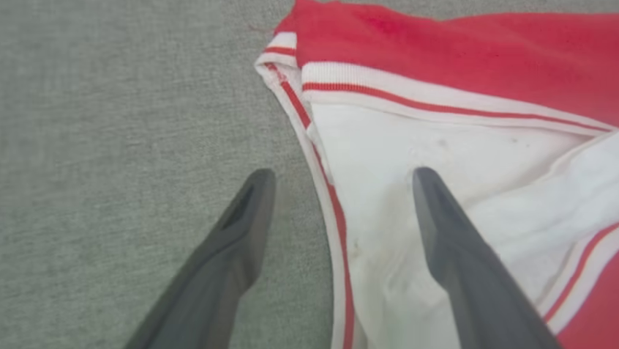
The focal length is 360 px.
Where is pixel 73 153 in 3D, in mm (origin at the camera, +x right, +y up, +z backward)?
(-92, 8, -151)

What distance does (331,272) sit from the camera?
143mm

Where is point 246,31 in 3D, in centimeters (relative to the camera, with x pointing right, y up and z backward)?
(-3.0, 6.8, -17.0)

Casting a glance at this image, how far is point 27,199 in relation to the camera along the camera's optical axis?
146mm

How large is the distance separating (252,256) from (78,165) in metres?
0.102

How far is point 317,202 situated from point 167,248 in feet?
0.191

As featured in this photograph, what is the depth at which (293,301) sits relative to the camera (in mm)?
140

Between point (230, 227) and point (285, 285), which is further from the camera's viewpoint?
point (285, 285)

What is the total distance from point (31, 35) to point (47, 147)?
5.7cm

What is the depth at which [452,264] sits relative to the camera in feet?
0.242

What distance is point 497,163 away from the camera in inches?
5.78

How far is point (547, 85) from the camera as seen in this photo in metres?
0.159

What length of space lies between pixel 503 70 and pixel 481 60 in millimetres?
12

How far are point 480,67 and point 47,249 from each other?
0.192 metres

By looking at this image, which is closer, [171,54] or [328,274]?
[328,274]

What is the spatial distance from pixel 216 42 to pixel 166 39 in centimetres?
2.2

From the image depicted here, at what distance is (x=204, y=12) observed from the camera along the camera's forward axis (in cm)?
17.3

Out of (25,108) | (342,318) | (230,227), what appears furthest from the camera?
(25,108)

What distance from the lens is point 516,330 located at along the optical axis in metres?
0.058

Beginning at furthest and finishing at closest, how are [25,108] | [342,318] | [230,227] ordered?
1. [25,108]
2. [342,318]
3. [230,227]

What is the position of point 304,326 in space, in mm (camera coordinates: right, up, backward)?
(-1, -57, -139)

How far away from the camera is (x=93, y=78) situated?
161 millimetres

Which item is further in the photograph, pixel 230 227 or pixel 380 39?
pixel 380 39
